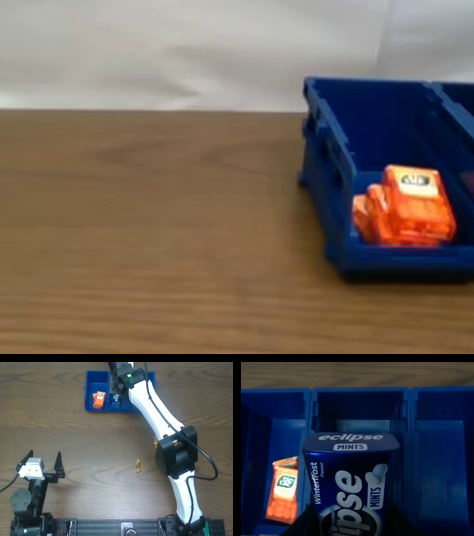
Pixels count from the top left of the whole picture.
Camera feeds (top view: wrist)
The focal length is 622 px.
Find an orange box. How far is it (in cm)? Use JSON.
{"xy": [409, 210], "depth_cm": 39.0}
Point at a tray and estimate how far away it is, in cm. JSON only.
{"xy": [425, 248], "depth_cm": 37.1}
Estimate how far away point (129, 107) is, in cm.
61.5
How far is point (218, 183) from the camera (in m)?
0.500
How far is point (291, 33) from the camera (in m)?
0.577
